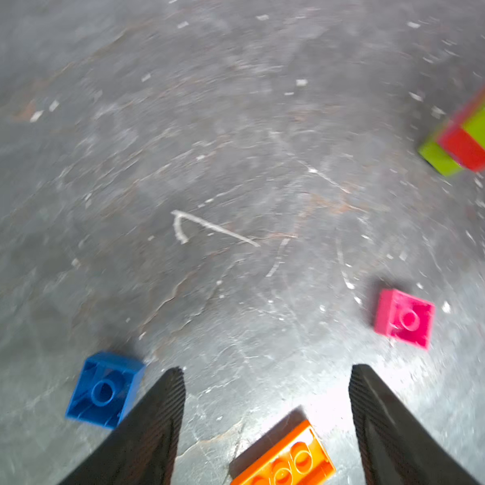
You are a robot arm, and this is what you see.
If the blue square brick at [106, 391] and the orange oblong brick at [283, 457] were packed into a tray keeping their left-to-right order from the photo, which end would the blue square brick at [106, 391] go in, left or right? left
If you tore the picture into two strips with a vertical tear separating the blue square brick at [106, 391] from the orange oblong brick at [283, 457], which strip would the orange oblong brick at [283, 457] be on, the left or right strip? right
